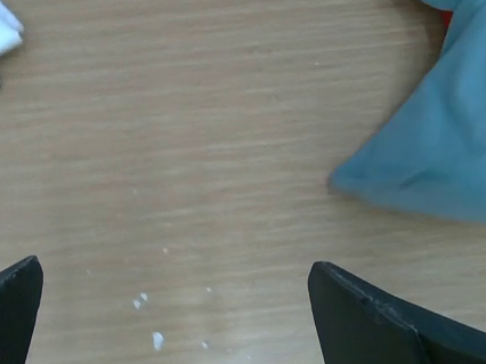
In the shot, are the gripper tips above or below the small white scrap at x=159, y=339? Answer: In the shot, the gripper tips are above the small white scrap at x=159, y=339.
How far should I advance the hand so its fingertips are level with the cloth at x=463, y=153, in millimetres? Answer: Roughly 211 millimetres.
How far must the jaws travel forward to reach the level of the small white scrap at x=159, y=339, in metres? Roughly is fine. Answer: 0.11 metres in the pointing direction.
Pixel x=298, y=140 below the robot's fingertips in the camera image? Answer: Nope.
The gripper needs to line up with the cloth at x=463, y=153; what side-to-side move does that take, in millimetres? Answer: Estimate: 249 millimetres right.
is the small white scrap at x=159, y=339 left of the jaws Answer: yep
